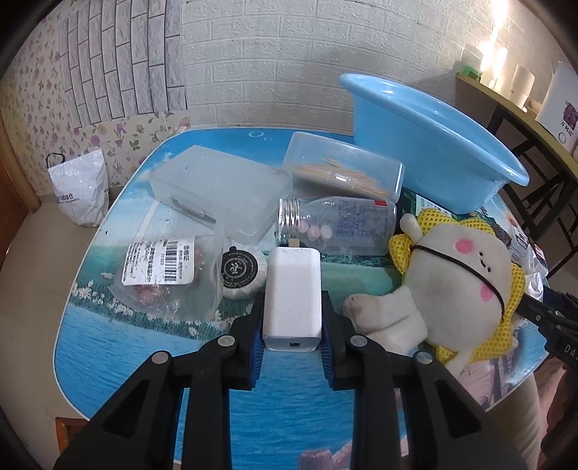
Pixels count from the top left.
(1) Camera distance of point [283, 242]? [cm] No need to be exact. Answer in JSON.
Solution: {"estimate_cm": 14}
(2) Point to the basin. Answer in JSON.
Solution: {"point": [434, 145]}
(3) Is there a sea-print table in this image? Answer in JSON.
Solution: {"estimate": true}
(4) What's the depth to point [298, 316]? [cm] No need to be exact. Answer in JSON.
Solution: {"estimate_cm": 9}
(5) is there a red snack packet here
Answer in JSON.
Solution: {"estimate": false}
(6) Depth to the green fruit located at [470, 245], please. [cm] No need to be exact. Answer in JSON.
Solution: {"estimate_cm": null}
